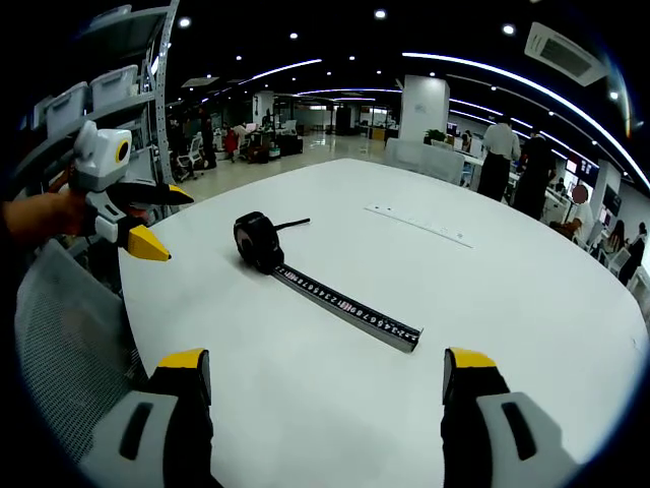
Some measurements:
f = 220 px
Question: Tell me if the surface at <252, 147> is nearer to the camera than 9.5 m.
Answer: Yes

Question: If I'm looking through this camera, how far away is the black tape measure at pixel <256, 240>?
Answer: 0.31 m

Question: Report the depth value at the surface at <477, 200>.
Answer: 0.73 m

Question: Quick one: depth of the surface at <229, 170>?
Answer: 3.81 m

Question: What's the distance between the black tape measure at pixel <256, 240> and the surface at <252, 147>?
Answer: 4.79 m

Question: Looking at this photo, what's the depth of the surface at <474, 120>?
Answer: 4.53 m

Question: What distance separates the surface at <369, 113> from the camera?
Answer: 5.36 m

